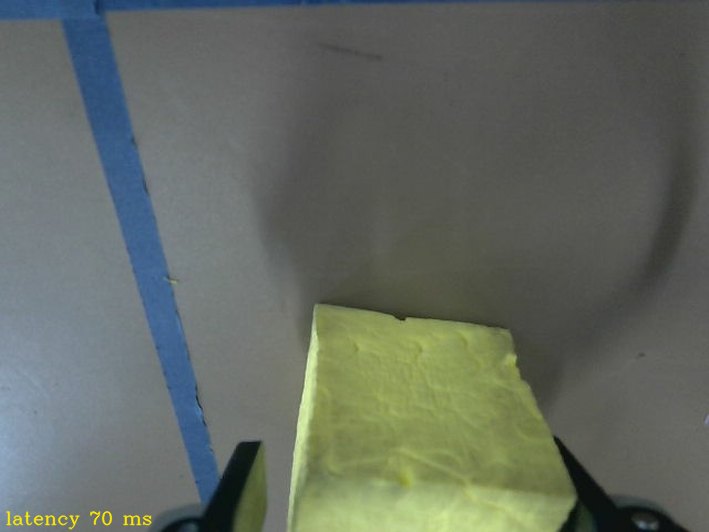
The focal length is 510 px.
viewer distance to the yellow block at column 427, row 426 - 120 millimeters
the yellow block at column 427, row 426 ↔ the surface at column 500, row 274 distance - 53 millimeters
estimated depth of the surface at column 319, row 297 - 155 millimeters
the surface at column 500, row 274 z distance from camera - 151 millimeters
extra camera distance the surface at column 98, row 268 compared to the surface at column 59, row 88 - 28 millimeters
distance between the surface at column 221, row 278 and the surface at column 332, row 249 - 35 millimeters
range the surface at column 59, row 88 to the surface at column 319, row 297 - 86 millimeters
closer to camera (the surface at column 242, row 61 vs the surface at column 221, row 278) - The surface at column 242, row 61
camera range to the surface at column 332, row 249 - 146 millimeters
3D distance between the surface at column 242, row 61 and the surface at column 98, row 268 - 75 millimeters
